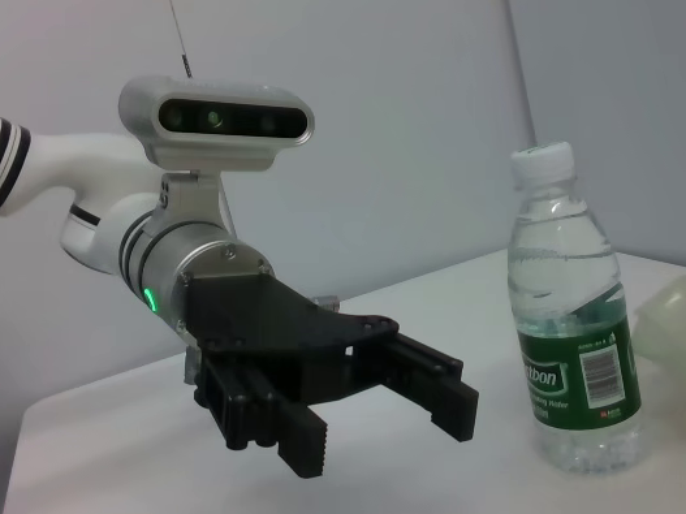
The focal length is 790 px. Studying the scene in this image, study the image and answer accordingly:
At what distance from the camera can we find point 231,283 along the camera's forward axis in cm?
38.0

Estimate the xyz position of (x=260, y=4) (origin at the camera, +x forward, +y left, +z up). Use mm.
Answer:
(788, 81, 252)

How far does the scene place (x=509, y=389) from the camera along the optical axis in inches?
21.59

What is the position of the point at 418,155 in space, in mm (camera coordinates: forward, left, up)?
(868, -84, 113)

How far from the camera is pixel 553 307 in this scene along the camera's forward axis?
40.6cm

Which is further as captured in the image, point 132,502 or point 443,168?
point 443,168

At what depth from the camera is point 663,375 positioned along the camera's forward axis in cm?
51.2

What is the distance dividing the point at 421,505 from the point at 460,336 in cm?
25.4

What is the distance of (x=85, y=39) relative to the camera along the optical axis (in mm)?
745

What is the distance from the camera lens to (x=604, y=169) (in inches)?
31.15

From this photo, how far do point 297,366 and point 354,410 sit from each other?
268 mm

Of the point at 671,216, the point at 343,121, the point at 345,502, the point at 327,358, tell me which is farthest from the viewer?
the point at 343,121

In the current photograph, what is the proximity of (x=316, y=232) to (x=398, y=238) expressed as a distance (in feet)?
0.316

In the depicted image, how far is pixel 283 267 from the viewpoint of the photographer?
85.2 centimetres

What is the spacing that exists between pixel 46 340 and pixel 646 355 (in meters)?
0.570

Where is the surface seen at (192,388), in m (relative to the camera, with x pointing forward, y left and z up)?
(0.701, 0.132, -0.115)

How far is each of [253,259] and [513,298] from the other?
143 mm

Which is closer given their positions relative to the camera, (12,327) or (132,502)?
(132,502)

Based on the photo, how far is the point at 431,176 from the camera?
0.878m

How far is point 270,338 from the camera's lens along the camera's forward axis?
1.057 feet

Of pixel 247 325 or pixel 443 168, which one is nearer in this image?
pixel 247 325

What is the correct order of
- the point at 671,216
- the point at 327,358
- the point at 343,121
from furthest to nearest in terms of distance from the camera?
the point at 343,121
the point at 671,216
the point at 327,358

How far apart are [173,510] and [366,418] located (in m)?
0.142
